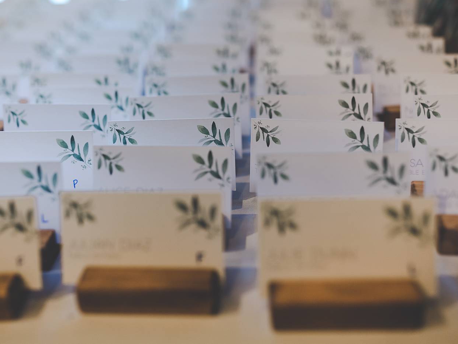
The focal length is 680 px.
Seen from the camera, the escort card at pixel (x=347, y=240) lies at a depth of 0.348 meters.
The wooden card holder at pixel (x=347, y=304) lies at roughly 0.336 meters from the camera.
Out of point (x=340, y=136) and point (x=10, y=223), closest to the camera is point (x=10, y=223).
